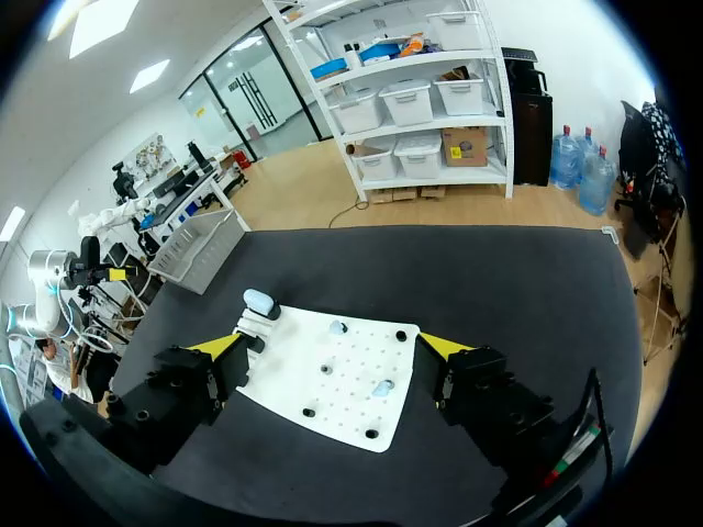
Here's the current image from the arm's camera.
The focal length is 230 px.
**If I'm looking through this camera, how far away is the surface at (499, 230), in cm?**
30.6 centimetres

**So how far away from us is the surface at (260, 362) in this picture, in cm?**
30.5 centimetres

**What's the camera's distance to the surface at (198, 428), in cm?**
25.4 centimetres

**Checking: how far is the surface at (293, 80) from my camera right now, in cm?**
277.1 centimetres

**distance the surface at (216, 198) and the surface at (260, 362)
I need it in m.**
4.009 metres

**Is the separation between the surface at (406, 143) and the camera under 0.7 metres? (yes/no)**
no

